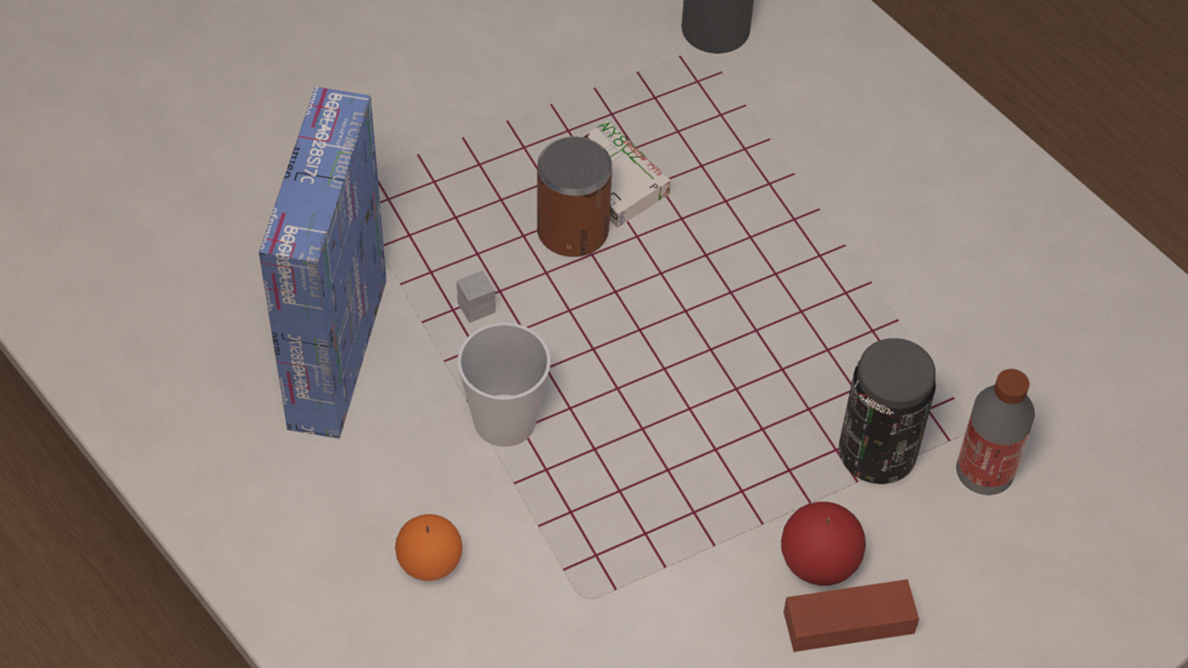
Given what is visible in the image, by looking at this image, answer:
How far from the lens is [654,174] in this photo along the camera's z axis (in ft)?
7.768

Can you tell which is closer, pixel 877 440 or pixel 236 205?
pixel 877 440

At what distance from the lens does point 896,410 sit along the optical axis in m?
2.085

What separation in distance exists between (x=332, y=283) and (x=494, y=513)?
28.0 centimetres

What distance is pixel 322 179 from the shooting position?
2.023 m

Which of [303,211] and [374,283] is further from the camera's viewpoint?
[374,283]

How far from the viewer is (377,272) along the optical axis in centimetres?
225.6

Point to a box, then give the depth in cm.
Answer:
(325, 262), 200.4 cm

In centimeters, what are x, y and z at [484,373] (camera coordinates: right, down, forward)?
(-10.4, 3.8, 220.3)

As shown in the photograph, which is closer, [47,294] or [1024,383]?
[1024,383]

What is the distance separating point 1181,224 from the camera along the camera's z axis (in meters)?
3.569

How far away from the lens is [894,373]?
82.21 inches

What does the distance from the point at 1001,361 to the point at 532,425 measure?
1.553 feet

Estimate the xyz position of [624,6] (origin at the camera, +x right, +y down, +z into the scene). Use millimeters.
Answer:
(33, -361, 2535)

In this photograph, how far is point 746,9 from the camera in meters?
2.460

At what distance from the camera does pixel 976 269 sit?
2342 millimetres

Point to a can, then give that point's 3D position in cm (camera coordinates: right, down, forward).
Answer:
(574, 196), at (-1.9, -13.5, 224.9)

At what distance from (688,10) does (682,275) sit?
322 mm

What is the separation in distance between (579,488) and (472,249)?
11.86 inches
